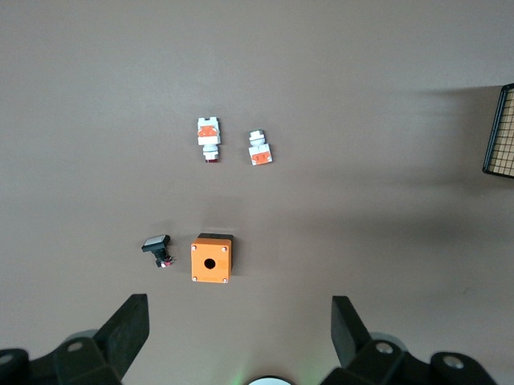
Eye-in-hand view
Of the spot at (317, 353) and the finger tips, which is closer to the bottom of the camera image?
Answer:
The spot at (317, 353).
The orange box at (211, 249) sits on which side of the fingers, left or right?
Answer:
left
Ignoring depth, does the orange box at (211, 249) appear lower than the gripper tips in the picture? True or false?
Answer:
False.
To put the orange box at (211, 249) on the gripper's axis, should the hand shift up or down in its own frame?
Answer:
Down.
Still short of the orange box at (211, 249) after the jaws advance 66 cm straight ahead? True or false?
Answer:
False.
